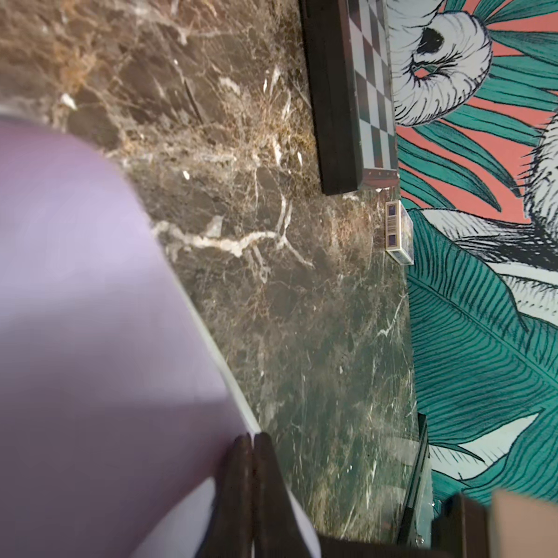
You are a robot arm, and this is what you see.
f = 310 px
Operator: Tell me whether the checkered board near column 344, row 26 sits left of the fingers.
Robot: no
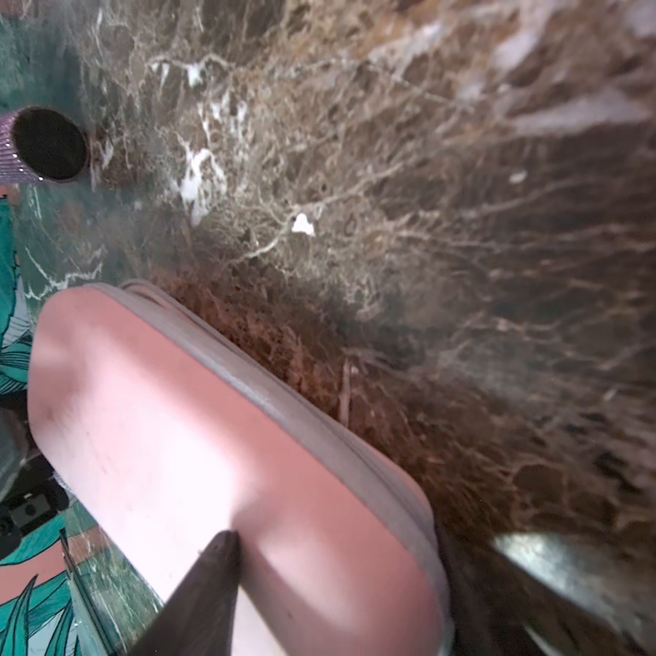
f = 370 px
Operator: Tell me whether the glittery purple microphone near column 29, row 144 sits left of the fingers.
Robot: yes
